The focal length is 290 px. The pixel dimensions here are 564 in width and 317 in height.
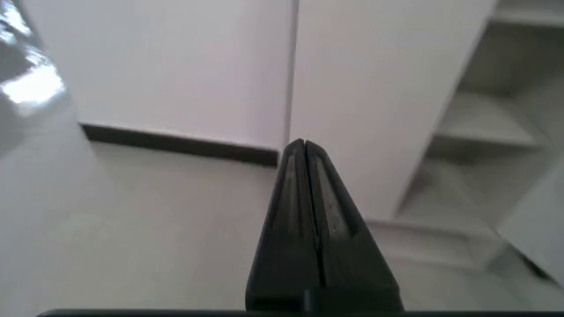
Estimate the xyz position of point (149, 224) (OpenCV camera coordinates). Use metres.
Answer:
(-0.261, 0.121, 0.570)

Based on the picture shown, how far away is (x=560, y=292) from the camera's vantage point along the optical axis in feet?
1.697

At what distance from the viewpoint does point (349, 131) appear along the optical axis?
35.7 cm

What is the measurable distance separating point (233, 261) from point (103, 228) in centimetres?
26.7

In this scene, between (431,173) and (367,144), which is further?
(431,173)

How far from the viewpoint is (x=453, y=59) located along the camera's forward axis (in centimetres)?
28.7

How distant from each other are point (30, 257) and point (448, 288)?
74.8 cm

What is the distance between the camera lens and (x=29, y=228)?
1.796ft

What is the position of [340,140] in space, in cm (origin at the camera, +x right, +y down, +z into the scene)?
(7.6, -2.9, 36.8)

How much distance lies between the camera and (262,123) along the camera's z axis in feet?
2.120

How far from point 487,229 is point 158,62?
674 mm

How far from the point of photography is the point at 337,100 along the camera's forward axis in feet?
1.076

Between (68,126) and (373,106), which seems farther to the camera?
(68,126)

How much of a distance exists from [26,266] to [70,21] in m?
0.454

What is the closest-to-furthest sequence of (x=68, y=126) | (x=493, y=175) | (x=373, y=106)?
1. (x=373, y=106)
2. (x=493, y=175)
3. (x=68, y=126)

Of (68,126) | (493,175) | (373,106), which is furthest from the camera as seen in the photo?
(68,126)

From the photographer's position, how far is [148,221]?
0.574 metres

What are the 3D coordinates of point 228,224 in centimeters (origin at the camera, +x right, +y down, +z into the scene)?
(-10.5, 12.3, 58.0)

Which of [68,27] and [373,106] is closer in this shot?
[373,106]

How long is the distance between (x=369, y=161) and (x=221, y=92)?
35.7 cm

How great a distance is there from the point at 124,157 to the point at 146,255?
290 millimetres

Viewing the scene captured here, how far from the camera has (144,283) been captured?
0.486 m

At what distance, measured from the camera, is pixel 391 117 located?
33.5cm
